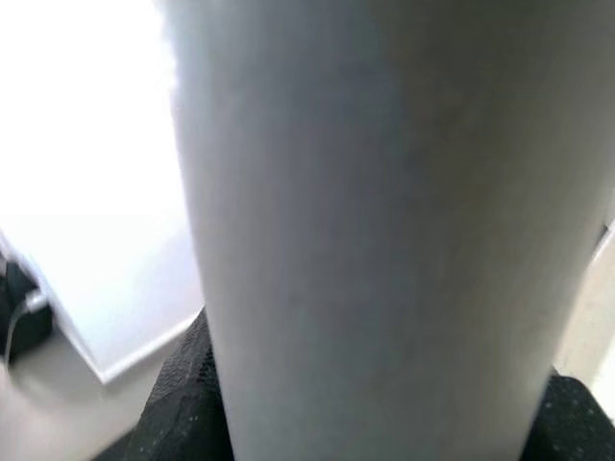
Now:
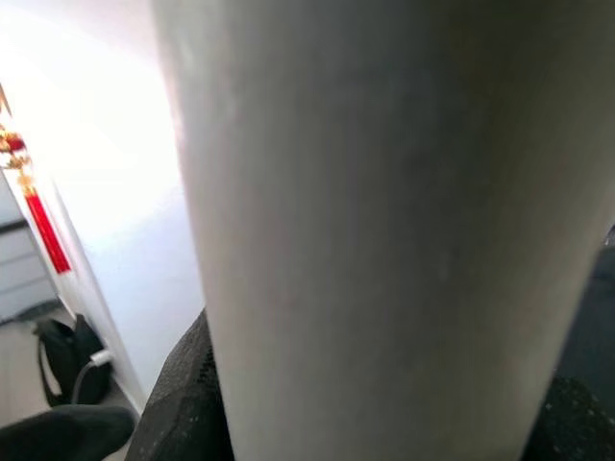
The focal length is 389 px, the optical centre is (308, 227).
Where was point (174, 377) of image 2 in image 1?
on the gripper
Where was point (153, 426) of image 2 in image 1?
on the gripper
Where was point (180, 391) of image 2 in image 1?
on the gripper
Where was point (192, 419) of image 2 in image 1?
on the gripper
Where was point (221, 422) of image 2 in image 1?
on the gripper
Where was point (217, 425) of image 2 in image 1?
on the gripper
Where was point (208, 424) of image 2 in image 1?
on the gripper
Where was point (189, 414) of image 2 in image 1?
on the gripper
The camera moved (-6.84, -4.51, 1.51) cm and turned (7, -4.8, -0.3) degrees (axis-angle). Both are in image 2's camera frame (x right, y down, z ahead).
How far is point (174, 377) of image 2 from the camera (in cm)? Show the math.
In image 1: it moves with the camera, so can't triangulate
Depth by eye ≈ 6.4 cm
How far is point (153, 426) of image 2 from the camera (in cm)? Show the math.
In image 1: it moves with the camera, so can't triangulate
Depth by eye ≈ 5.8 cm
